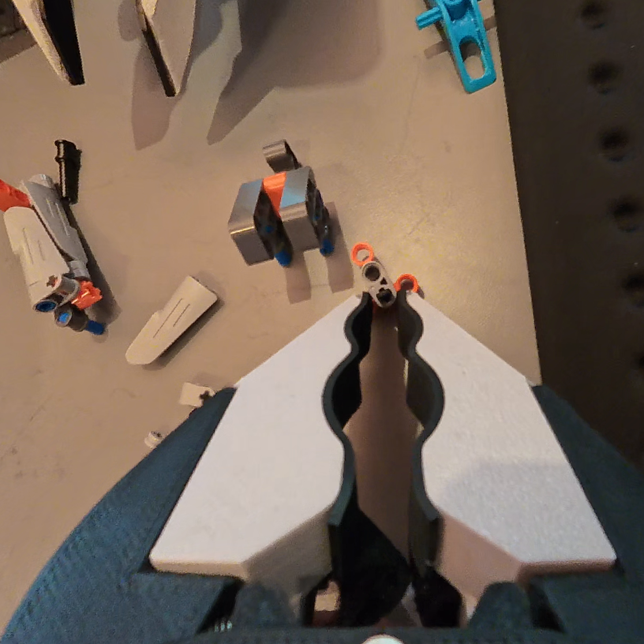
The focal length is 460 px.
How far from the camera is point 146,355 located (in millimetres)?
180

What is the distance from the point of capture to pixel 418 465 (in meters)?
0.07

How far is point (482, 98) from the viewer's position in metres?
0.17

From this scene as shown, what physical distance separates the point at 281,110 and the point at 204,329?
0.09 meters

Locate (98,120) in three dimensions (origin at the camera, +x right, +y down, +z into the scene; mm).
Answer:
(-91, -83, 217)

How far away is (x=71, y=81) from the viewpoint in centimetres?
18.0

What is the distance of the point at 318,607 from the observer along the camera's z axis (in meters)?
0.15

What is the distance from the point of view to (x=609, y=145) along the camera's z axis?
0.13 meters

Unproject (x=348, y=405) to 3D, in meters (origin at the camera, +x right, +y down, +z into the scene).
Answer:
(0.007, 0.019, 0.104)

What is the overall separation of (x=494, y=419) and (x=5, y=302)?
20.9 centimetres

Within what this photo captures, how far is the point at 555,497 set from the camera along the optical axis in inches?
2.60

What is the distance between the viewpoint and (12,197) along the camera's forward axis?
0.20m

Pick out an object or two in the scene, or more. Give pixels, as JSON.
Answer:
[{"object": "orange clip", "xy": [279, 220]}]
